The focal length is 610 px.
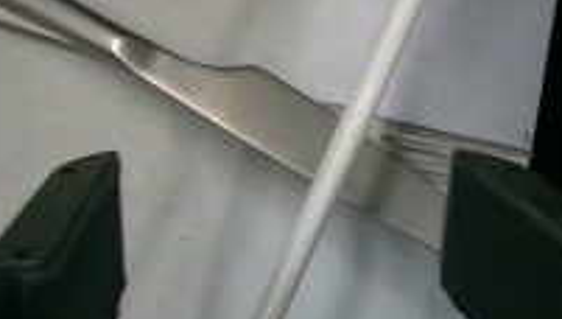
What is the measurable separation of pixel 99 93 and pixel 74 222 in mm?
104

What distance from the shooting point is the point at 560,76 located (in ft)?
0.751

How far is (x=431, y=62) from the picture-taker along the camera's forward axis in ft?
0.615

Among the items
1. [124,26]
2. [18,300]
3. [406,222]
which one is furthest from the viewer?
[124,26]

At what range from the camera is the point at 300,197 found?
6.80 inches

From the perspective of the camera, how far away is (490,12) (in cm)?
19.4

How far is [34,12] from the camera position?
16.4 centimetres

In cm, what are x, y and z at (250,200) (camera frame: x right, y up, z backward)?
(-0.9, -1.1, -17.0)

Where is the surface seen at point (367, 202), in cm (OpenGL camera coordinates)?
(2.1, -1.1, -15.3)

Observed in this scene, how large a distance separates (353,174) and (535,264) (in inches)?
3.04

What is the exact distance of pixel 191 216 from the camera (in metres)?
0.167

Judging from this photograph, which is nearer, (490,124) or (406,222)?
(406,222)

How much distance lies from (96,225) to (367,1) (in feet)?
0.437

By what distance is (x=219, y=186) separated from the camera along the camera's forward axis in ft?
0.559

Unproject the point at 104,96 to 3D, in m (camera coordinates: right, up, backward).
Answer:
(-0.051, 0.018, -0.172)

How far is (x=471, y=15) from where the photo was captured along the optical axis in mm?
193

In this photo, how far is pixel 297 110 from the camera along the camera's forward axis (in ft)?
0.530

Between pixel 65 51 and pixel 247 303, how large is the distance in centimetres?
9.0

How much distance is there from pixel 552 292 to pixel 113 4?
0.146 metres

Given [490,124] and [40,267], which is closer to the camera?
[40,267]

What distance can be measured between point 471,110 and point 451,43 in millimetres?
22

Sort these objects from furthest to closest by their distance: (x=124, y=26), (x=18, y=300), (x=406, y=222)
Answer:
(x=124, y=26)
(x=406, y=222)
(x=18, y=300)

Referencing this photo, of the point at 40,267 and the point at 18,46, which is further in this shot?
the point at 18,46
